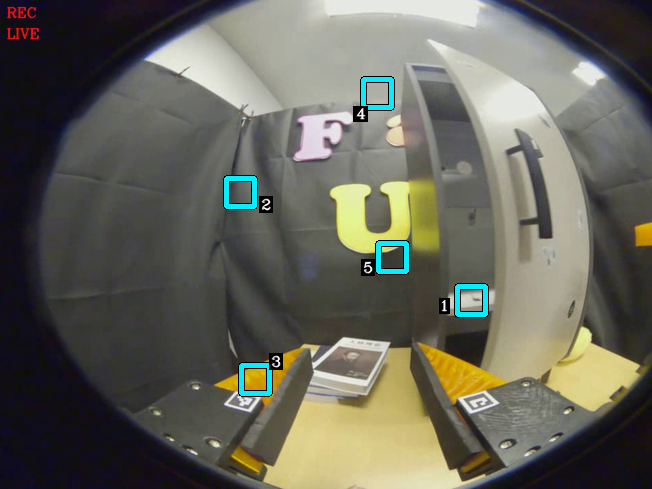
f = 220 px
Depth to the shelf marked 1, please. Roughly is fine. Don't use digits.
thirty-four centimetres
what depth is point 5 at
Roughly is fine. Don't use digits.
eighty-three centimetres
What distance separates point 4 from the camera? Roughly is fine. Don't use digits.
one hundred ninety-nine centimetres
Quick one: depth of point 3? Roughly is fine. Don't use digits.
ten centimetres
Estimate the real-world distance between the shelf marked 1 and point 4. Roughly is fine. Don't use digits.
two hundred seventy-eight centimetres
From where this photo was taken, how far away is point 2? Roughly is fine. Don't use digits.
ninety-five centimetres
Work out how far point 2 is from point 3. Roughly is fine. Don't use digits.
one hundred centimetres
